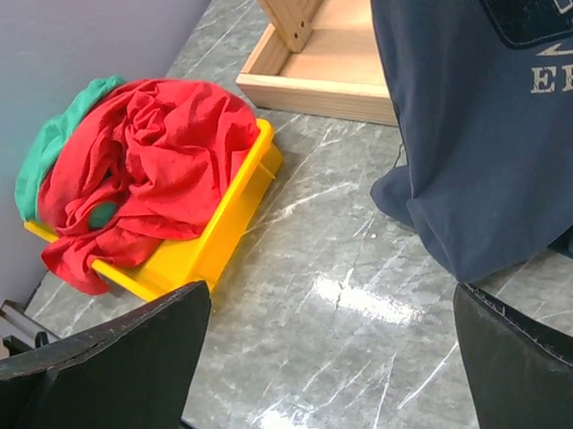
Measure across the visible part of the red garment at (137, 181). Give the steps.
True size ≈ 30.4 cm
Opposite edges: (76, 286), (196, 82)
Size in the image = √((196 − 76)² + (286 − 82)²) = 237 px
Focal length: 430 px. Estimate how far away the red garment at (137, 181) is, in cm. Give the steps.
Distance = focal length × true size ÷ size in the image = 430 × 30.4 ÷ 237 = 55.2 cm
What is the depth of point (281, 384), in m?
0.435
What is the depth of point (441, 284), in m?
0.410
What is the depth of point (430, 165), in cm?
33.1
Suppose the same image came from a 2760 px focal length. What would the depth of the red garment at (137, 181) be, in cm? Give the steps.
Distance = focal length × true size ÷ size in the image = 2760 × 30.4 ÷ 237 = 354.0 cm
